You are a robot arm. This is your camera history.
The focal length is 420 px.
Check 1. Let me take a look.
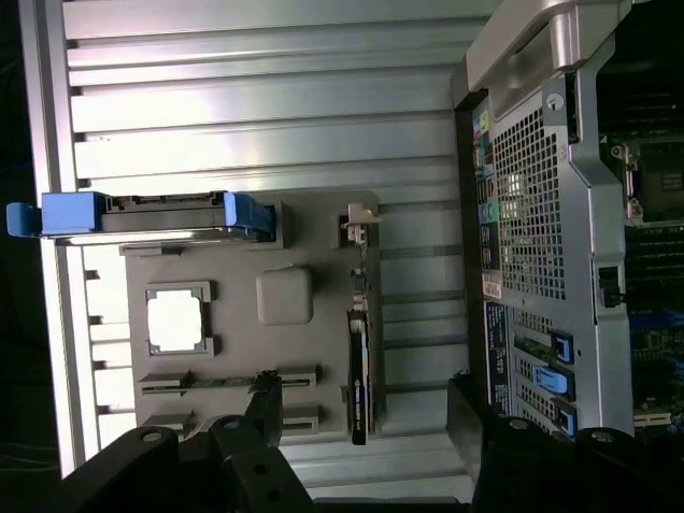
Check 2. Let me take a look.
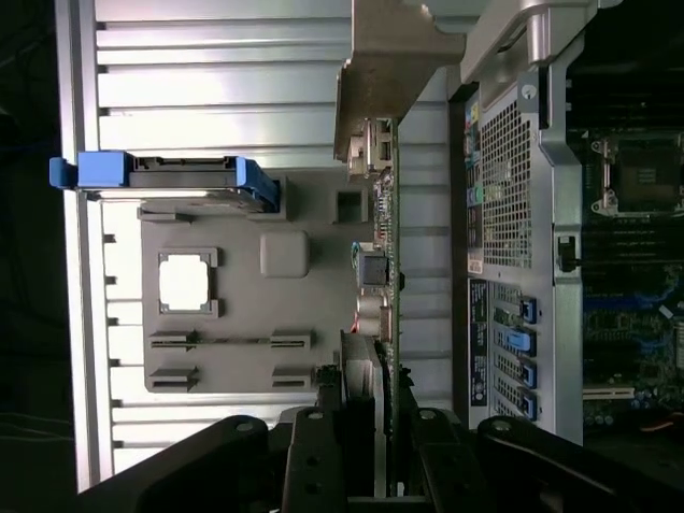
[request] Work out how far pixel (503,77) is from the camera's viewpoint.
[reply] It's roughly 33 cm from the lens.
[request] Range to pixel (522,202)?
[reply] Pixel (522,202) sits about 27 cm away.
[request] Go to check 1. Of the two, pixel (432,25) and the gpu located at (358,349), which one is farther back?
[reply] Pixel (432,25), by depth.
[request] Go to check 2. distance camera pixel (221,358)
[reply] Maybe 40 cm.
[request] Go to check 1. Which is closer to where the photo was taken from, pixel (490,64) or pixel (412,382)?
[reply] It looks like pixel (490,64) is nearer.
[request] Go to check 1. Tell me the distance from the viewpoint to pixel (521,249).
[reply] Roughly 28 cm from the viewpoint.
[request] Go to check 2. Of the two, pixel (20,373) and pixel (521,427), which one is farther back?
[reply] Pixel (20,373) is deeper.
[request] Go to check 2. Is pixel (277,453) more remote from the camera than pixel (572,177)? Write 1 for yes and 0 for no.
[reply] 0
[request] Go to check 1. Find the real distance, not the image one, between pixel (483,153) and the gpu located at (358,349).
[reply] Roughly 18 cm.
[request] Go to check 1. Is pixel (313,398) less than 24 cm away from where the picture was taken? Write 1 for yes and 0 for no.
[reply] 0
